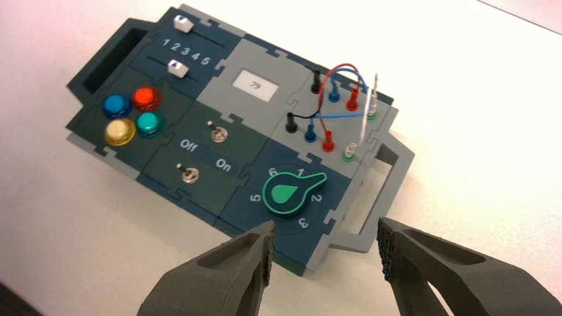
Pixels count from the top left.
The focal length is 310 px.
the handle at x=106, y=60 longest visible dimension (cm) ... 12
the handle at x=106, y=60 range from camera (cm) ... 38
